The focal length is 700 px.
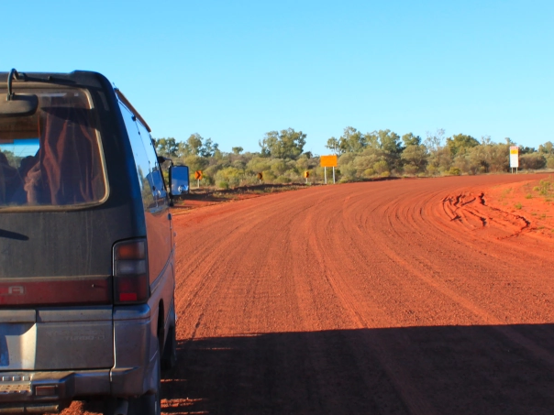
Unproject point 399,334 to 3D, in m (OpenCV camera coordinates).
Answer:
(1.31, 1.36, 7.53)

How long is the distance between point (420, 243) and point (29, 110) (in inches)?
546

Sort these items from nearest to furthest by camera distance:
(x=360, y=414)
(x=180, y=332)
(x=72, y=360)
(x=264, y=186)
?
(x=72, y=360) < (x=360, y=414) < (x=180, y=332) < (x=264, y=186)

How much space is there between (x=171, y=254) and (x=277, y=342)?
1813mm

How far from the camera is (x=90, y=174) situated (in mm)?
3696

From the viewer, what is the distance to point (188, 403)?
5.37m

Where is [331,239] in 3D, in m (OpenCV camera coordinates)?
(1.35, 0.79, 17.38)

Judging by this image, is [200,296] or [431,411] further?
[200,296]

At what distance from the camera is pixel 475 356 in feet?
21.7

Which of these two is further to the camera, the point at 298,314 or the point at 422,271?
the point at 422,271

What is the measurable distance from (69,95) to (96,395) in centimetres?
159

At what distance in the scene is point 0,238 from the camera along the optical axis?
3.57 meters

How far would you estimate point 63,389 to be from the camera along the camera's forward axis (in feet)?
11.5

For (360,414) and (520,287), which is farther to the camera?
(520,287)

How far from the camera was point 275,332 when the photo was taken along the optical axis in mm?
7789

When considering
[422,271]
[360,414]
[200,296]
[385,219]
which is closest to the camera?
[360,414]

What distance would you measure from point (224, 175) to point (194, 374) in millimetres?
46471

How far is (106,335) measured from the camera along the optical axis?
140 inches

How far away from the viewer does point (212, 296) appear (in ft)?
32.8

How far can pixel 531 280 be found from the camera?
1106 centimetres

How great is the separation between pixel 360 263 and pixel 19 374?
10159mm

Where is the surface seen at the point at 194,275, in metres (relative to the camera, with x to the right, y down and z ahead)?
(-1.39, 1.15, 11.91)

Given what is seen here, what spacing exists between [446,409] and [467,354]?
1.68 m
